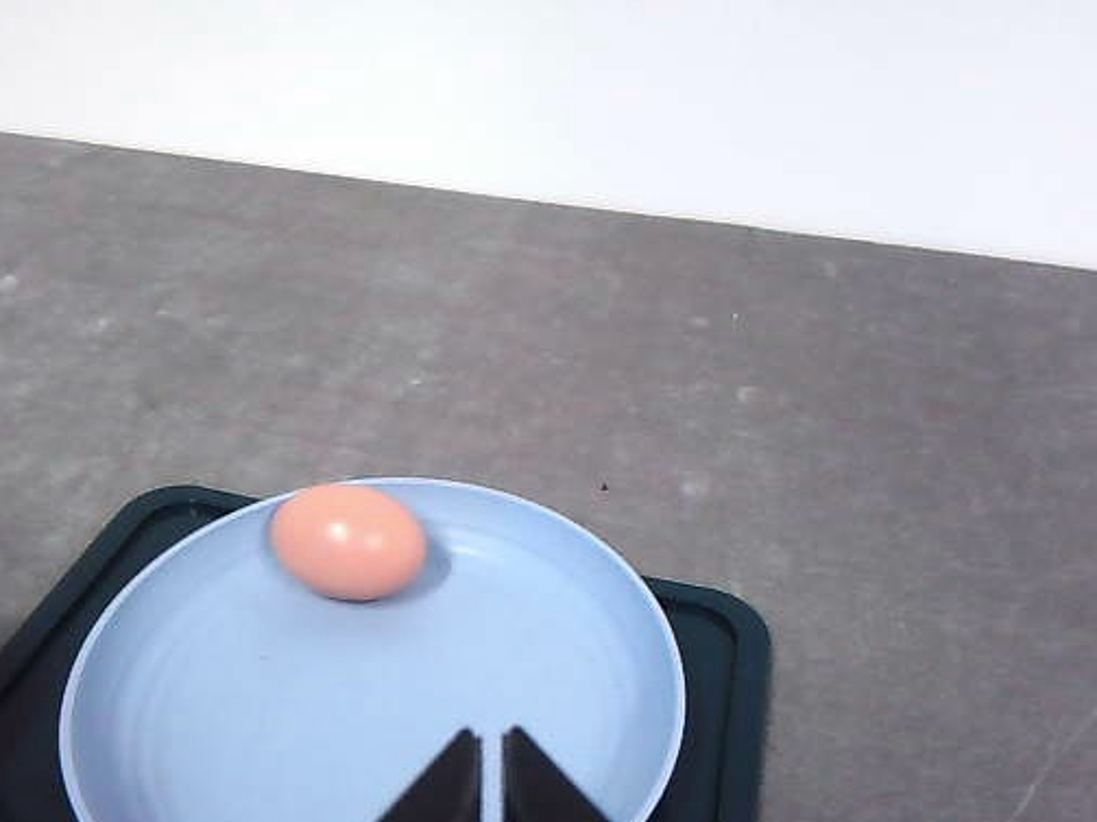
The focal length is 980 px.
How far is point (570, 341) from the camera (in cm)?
53.5
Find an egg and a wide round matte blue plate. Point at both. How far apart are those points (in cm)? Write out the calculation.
Egg: at (345, 539), depth: about 35.0 cm
Wide round matte blue plate: at (247, 718), depth: about 33.4 cm
Offset in the image plane: about 6.8 cm
Depth offset = 35.0 - 33.4 = 1.6 cm
Distance = sqrt(offset in the image plane^2 + depth offset^2) = sqrt(6.8^2 + 1.6^2) = 7.0 cm
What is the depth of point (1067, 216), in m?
0.594
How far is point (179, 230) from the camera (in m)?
0.627
